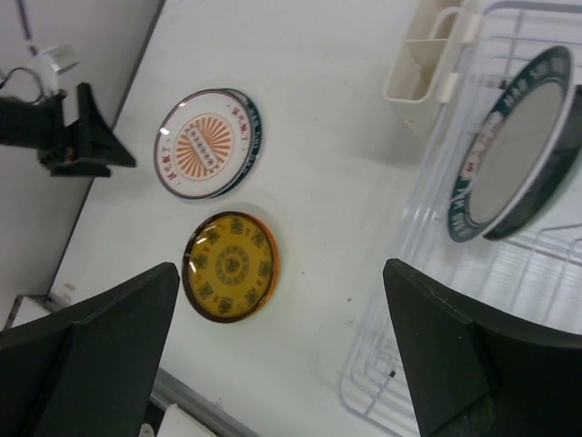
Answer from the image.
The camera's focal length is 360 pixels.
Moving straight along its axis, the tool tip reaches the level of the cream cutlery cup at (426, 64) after twenty-six centimetres.
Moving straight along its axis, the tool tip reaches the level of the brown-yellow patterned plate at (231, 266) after nineteen centimetres.
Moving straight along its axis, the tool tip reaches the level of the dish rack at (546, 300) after nine centimetres.
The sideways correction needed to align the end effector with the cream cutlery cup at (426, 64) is fourteen centimetres to the right.
